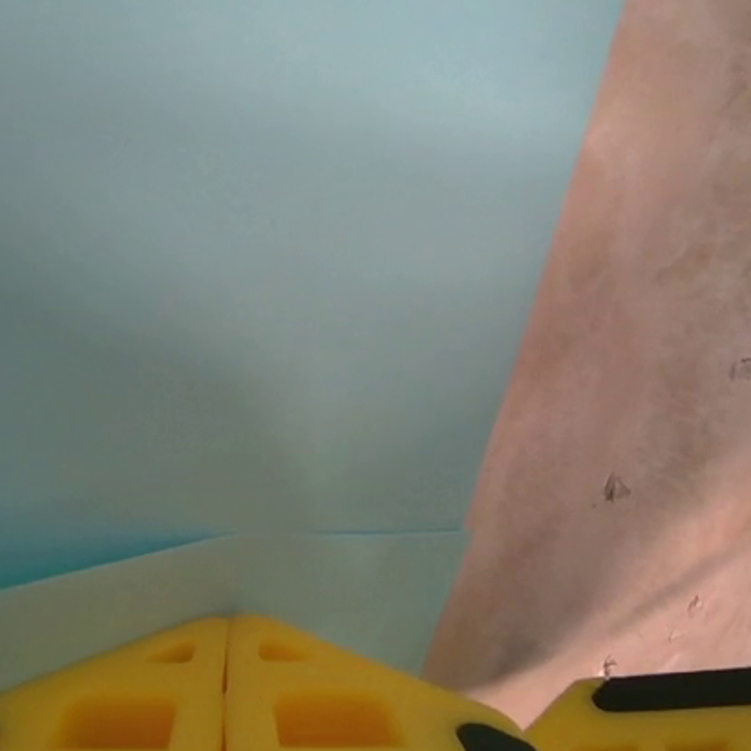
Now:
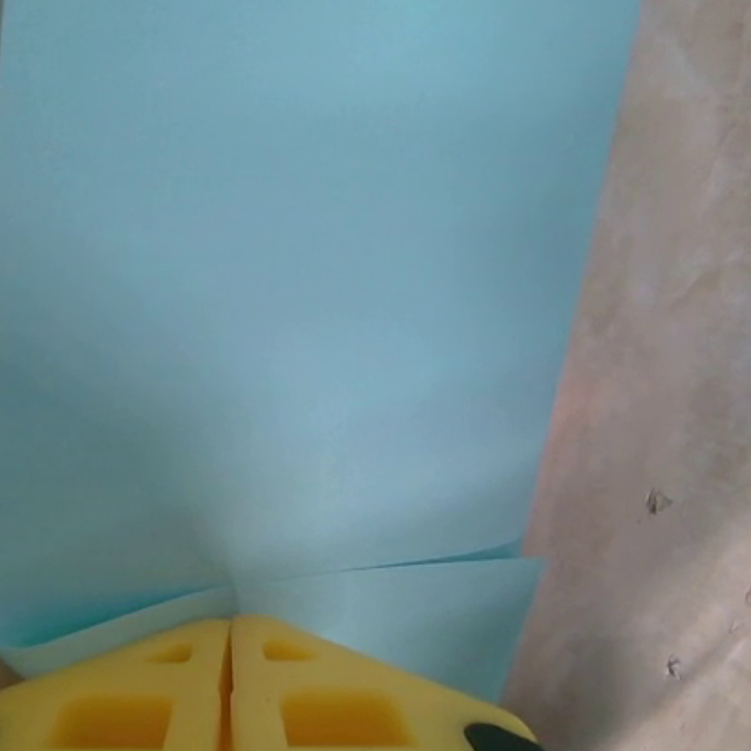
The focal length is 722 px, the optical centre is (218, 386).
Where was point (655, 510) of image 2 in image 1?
[612, 497]
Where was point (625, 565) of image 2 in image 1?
[574, 550]
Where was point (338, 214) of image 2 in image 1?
[299, 71]
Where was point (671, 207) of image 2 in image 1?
[668, 164]
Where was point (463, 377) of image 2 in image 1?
[424, 301]
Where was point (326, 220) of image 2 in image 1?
[283, 73]
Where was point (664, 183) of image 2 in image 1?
[664, 135]
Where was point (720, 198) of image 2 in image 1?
[719, 167]
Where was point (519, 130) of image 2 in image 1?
[518, 28]
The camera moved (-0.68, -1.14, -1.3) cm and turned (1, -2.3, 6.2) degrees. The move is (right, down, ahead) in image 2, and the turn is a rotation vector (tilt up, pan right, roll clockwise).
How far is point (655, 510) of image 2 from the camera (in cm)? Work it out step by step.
In image 1: (612, 497)
Lens distortion: small
Without the rotation = (612, 497) rotated by (-1, 2.3, -6.2) degrees = (662, 467)
Disparity in y = 467 - 510 = -43 px
Pixels from centre = 467 - 386 = 81 px
Depth = (focal length · move down - pixels from centre · move ahead) / disparity = (722 · (-1.14) - 81 · (-1.3)) / (-43) = (-823.08 - (-105.3)) / (-43) = -717.78 / (-43) = 16.7 cm
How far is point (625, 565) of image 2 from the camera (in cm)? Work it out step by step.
In image 1: (574, 550)
Lens distortion: small
Without the rotation = (574, 550) rotated by (-1, 2.3, -6.2) degrees = (629, 525)
Disparity in y = 525 - 565 = -40 px
Pixels from centre = 525 - 386 = 139 px
Depth = (focal length · move down - pixels from centre · move ahead) / disparity = (722 · (-1.14) - 139 · (-1.3)) / (-40) = (-823.08 - (-180.7)) / (-40) = -642.38 / (-40) = 16.1 cm
